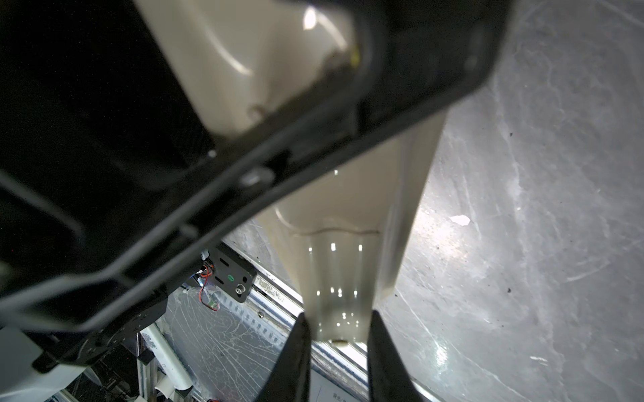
farther from viewpoint the point at 270,378 vs the point at 211,278:
The point at 211,278
camera depth of the point at 585,220:
15.2 cm
the point at 566,230 depth estimate:
15.9 cm
